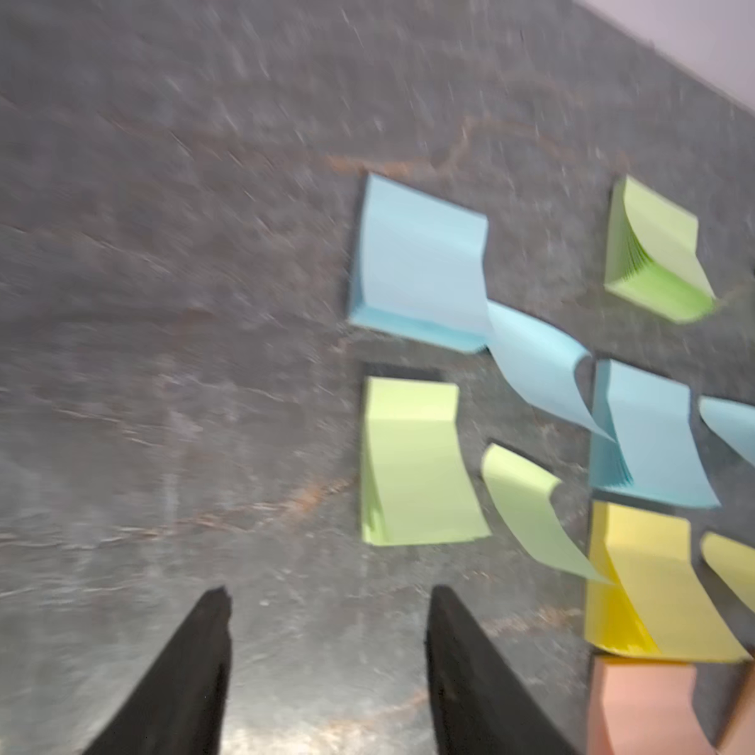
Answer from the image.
<question>what's the side-to-side gap from the fingers to the curled blue page at pixel (647, 465)
(A) left by 7.7 in
(B) right by 7.7 in</question>
<answer>B</answer>
<question>Question for the scene: gripper goes 8 in ahead in its facing direction — is the curled blue page at pixel (647, 465) still beyond it?
(A) Yes
(B) No</question>
<answer>B</answer>
